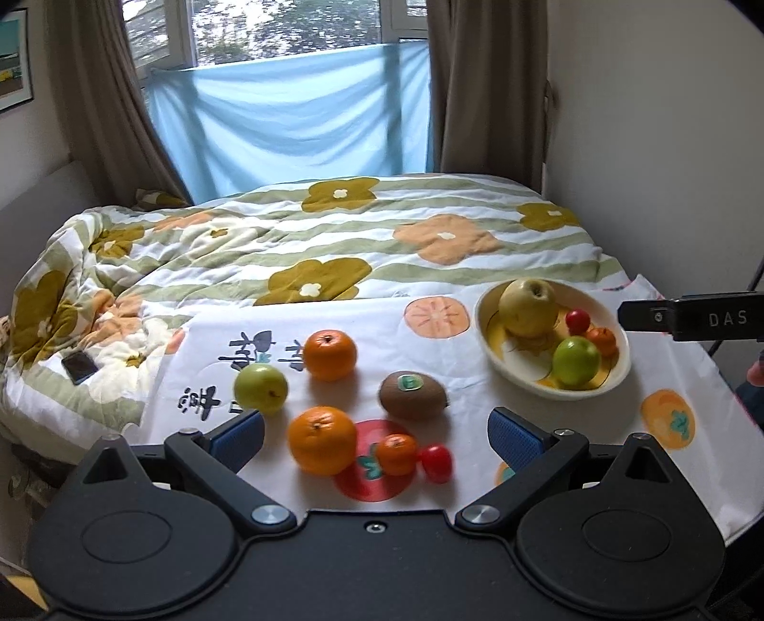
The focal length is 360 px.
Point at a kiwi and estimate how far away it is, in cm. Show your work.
Location: (413, 395)
Opposite edges: (378, 390), (448, 402)
Size in the image = sqrt((448 - 378)^2 + (402 - 390)^2) = 71 px
Physical size: about 6.6 cm
Distance = focal length * physical size / size in the image = 360 * 6.6 / 71 = 33.5 cm
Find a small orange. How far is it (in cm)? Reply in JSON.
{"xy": [603, 340], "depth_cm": 34.8}
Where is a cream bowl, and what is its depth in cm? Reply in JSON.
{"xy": [616, 378], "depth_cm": 31.1}
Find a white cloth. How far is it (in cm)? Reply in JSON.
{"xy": [468, 382], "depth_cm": 36.2}
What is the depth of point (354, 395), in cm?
35.8
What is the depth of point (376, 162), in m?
1.539
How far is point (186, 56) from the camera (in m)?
1.056
